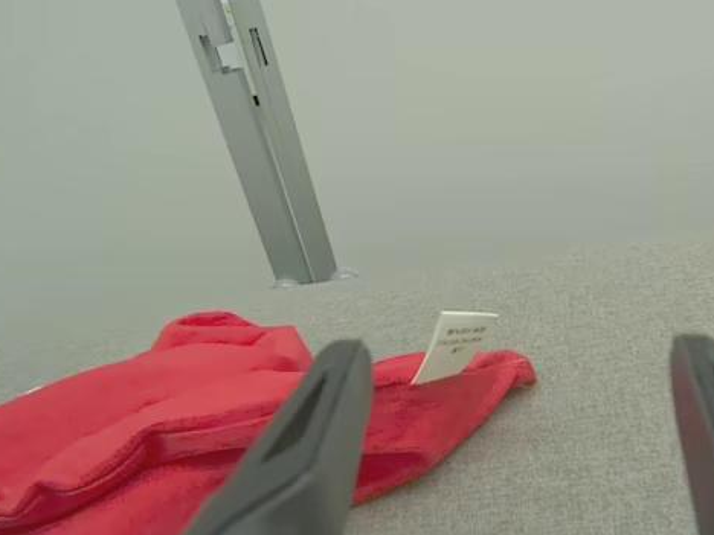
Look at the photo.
Which one is less deep in the scene, pixel [299, 52] or pixel [482, 310]?

pixel [482, 310]

What's nearer the camera in this picture, pixel [627, 357] or pixel [145, 86]?

pixel [627, 357]

Distance of pixel [208, 83] from the lens? In metres, please. Roughly is fine.

0.79 m

Depth-wise, pixel [524, 319] or pixel [128, 390]: which comes first?

pixel [128, 390]

distance pixel [524, 319] and pixel [145, 86]
In metres, please. Roughly is fine.

0.55 m

